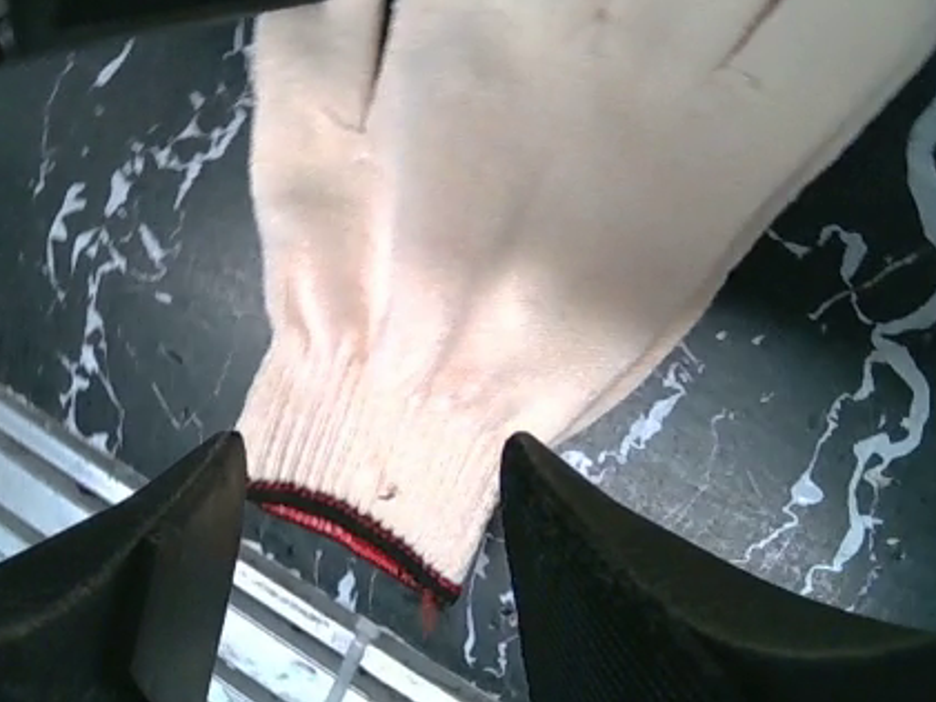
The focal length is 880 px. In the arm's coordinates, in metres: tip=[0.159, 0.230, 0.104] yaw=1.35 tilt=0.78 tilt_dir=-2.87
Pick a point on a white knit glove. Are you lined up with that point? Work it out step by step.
White knit glove: pixel (645, 34)
Going straight down, the gripper lands at: (502, 368)
Offset right in the image ~ 0.029 m
Offset up in the image ~ 0.076 m
Image right, in the arm's axes = (cos(yaw), sin(yaw)) = (cos(1.35), sin(1.35)) = (0.219, 0.976)
Image up, in the arm's axes = (-sin(yaw), cos(yaw)) = (-0.976, 0.219)
Move = offset right * image right + offset up * image up = 0.029 * (0.219, 0.976) + 0.076 * (-0.976, 0.219) = (-0.068, 0.045) m
Target = tip + move = (0.159, 0.230) + (-0.068, 0.045) = (0.091, 0.275) m
Distance to move = sqrt((-0.068)**2 + 0.045**2) = 0.082 m
Lined up (within 0.02 m)? 0.082 >= 0.02, so no
